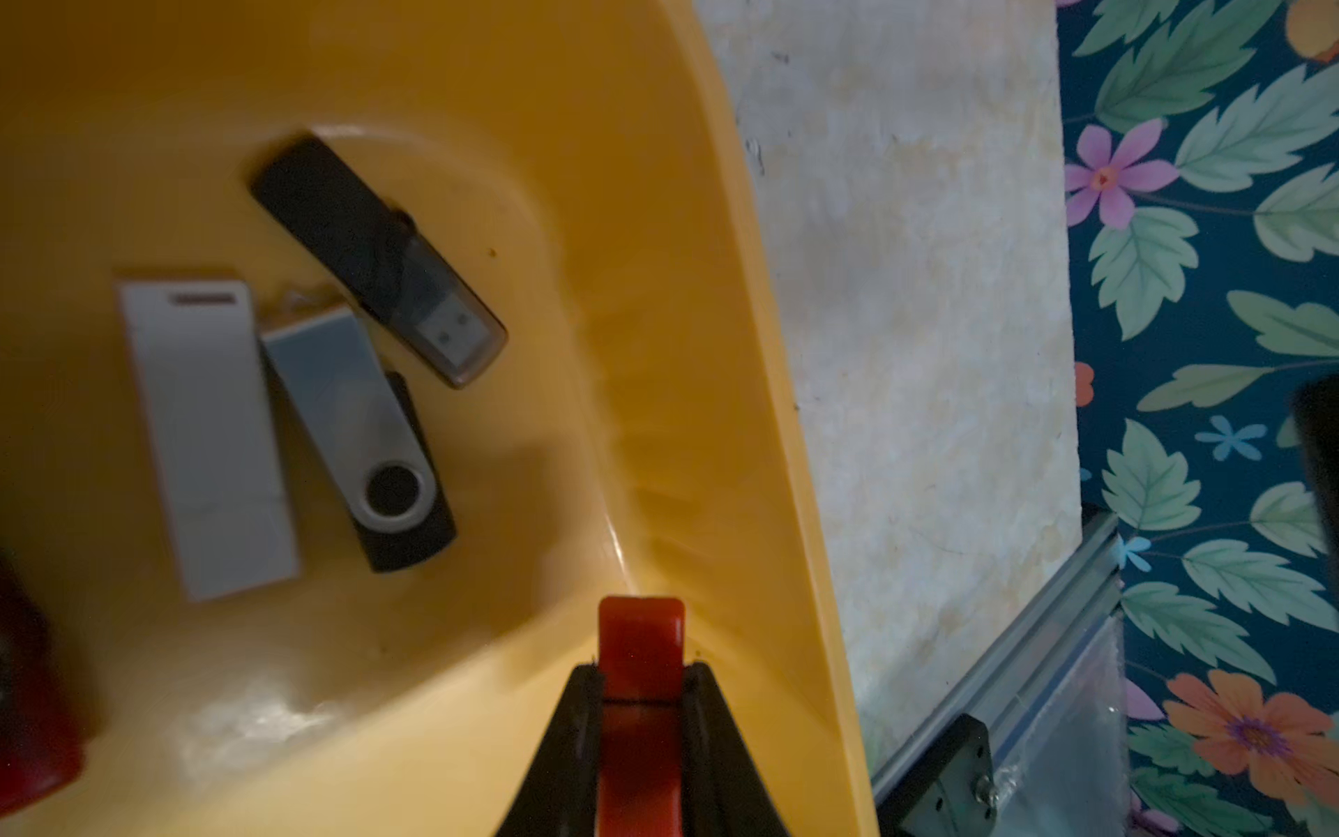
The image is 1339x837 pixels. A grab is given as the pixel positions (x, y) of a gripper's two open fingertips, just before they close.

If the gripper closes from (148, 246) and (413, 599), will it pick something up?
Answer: Yes

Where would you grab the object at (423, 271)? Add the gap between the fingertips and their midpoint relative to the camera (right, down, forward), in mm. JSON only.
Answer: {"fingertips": [[50, 421], [490, 435]], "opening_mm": 75, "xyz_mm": [-73, 2, 100]}

